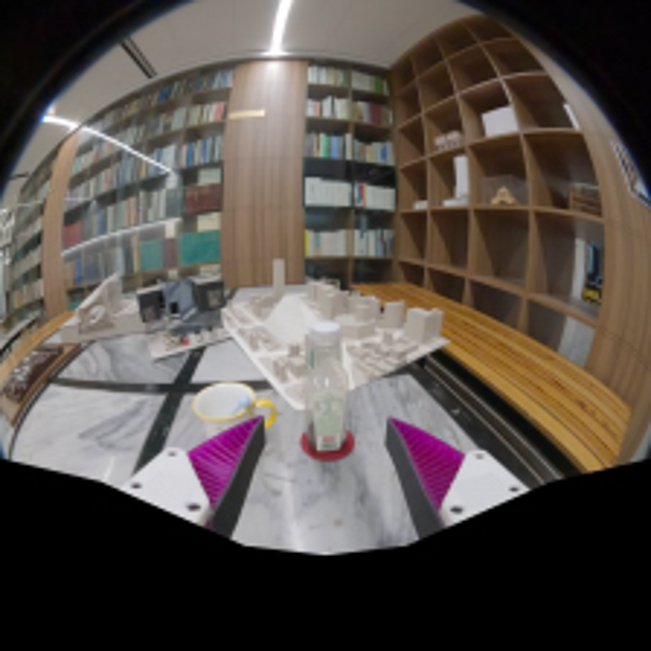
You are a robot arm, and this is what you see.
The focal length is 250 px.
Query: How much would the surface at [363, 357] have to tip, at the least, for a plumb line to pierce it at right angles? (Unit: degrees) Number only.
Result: 7
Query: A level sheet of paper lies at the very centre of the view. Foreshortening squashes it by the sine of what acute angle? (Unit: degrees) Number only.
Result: 21
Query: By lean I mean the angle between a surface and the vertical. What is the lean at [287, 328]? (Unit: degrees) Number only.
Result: 63
